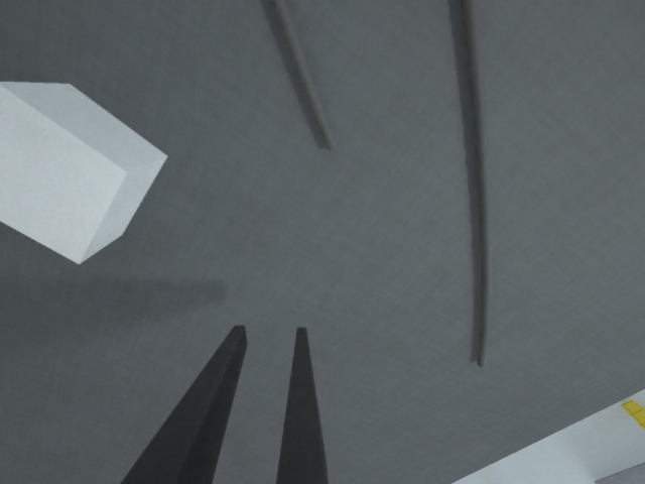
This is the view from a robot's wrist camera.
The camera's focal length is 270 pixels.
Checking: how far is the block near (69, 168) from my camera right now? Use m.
0.078 meters
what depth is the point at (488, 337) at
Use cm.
13.3 centimeters
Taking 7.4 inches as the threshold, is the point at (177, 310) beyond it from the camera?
No
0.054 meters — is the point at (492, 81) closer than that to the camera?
No
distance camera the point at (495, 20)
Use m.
0.077 meters
